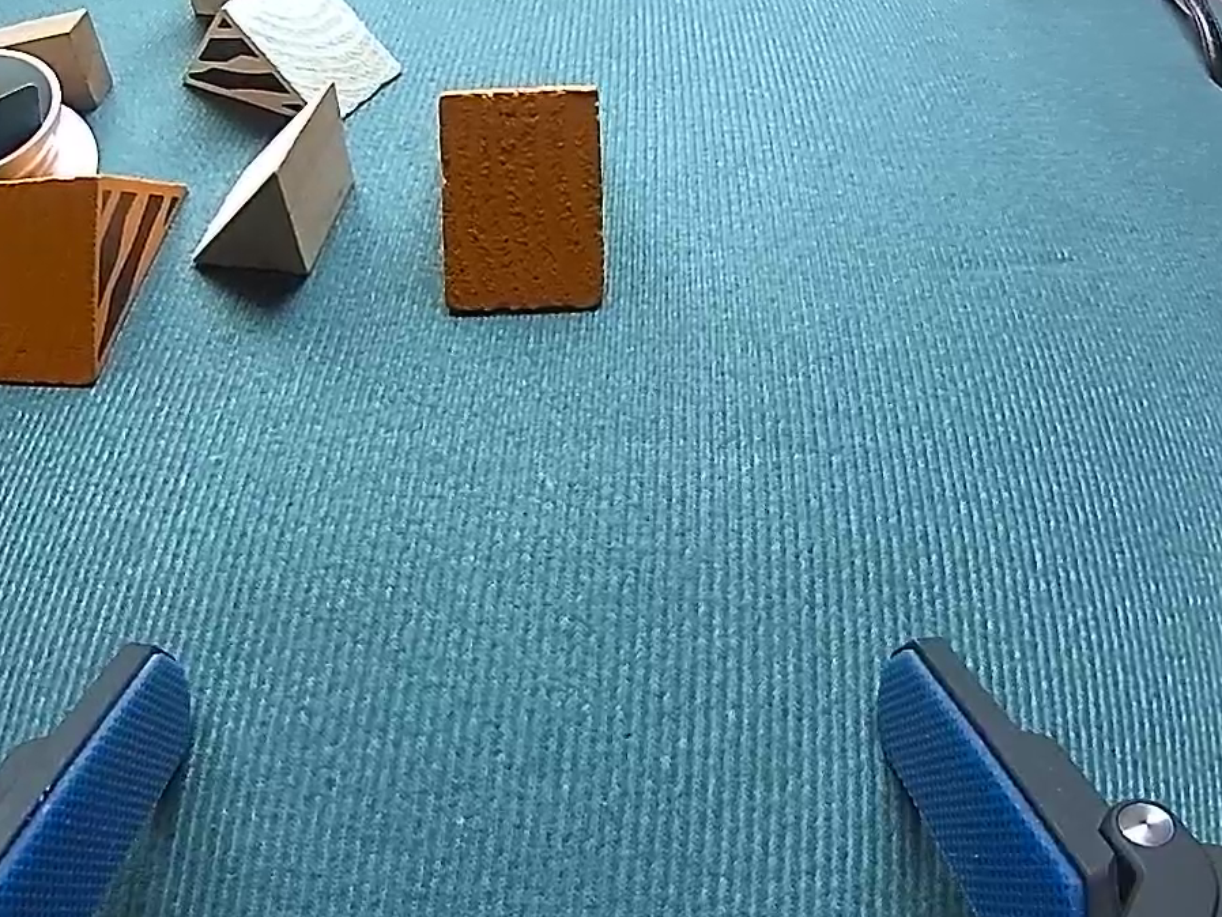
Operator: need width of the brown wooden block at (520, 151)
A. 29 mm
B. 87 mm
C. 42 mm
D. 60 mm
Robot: A. 29 mm
